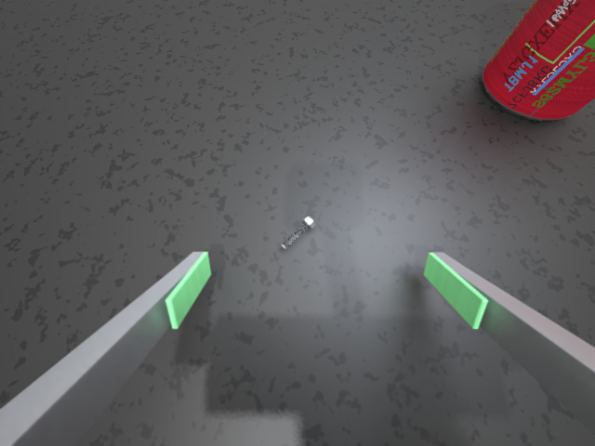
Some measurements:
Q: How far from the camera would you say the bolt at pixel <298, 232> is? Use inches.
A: 4.9 in
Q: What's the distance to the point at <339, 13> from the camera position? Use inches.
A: 8.2 in
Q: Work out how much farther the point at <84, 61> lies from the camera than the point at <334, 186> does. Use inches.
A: 1.8 in
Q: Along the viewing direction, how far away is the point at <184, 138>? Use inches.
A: 6.1 in
